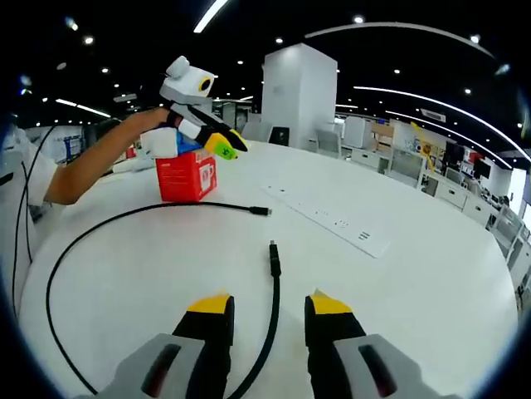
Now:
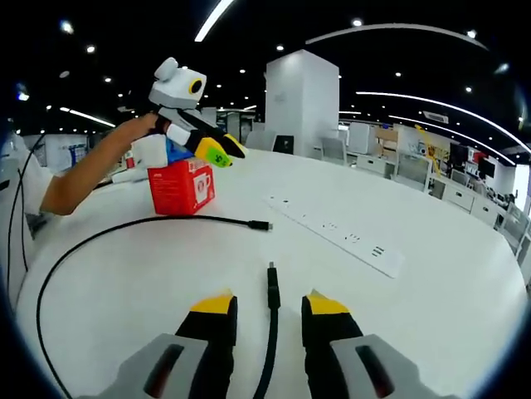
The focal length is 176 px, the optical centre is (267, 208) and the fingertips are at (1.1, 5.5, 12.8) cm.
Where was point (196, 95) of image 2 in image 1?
[204, 92]
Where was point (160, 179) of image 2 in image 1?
[168, 169]
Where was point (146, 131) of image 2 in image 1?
[156, 124]
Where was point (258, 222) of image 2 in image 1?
[258, 208]
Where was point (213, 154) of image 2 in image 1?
[221, 147]
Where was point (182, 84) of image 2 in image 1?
[193, 82]
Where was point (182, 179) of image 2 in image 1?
[189, 169]
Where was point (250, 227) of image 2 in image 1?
[252, 212]
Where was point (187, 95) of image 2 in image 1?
[197, 92]
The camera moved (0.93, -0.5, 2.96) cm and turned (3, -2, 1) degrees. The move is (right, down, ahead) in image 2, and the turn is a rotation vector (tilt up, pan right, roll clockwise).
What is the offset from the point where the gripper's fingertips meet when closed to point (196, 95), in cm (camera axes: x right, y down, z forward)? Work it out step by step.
Same point in image 1: (204, 92)
Lens distortion: too large to triangulate
Depth by eye ~ 20.9 cm
Right of the camera ~ -10.7 cm
Down from the camera ~ -17.2 cm
From the fingertips = (right, down, depth) - fingertips = (-10.7, -17.2, 20.9) - (1.1, 5.5, 12.8) = (-11.8, -22.7, 8.1) cm
Is that point where the fingertips would close? no
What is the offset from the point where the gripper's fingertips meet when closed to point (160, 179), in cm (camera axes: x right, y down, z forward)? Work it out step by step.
Same point in image 1: (168, 169)
Lens distortion: too large to triangulate
Depth by eye ~ 24.8 cm
Right of the camera ~ -17.5 cm
Down from the camera ~ -4.8 cm
From the fingertips = (right, down, depth) - fingertips = (-17.5, -4.8, 24.8) - (1.1, 5.5, 12.8) = (-18.6, -10.3, 12.0) cm
Is that point where the fingertips would close? no
